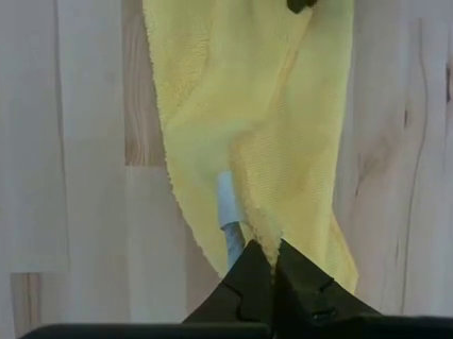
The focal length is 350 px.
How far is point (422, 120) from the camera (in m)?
0.277
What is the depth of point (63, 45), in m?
0.244
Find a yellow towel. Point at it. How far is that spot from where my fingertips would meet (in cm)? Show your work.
Where the fingertips would meet: at (261, 252), depth ≈ 10.9 cm
Yellow towel: at (251, 58), depth ≈ 25.2 cm
Forward = object depth - fingertip depth = 25.2 - 10.9 = 14.3 cm
Right of the fingertips ≈ 0.7 cm
Down from the fingertips ≈ -11.7 cm
Total distance = √(forward² + right² + down²) = √(14.3² + 0.7² + (-11.7)²) = 18.5 cm
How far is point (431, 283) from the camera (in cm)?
29.4
